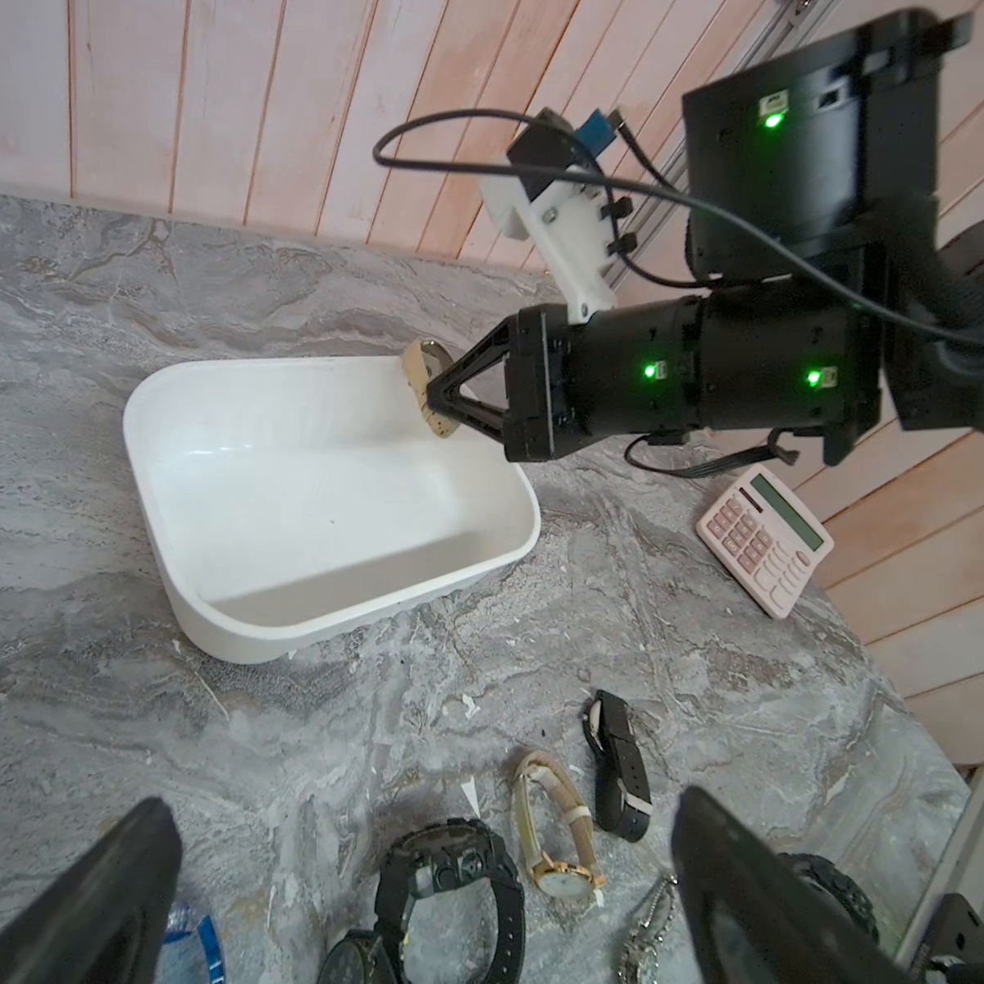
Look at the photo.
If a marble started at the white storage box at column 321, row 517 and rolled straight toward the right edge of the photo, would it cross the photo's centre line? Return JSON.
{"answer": "yes"}

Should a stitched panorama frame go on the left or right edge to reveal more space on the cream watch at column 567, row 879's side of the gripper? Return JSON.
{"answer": "right"}

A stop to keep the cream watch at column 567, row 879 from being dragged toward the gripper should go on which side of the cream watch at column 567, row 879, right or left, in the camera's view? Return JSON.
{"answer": "left"}

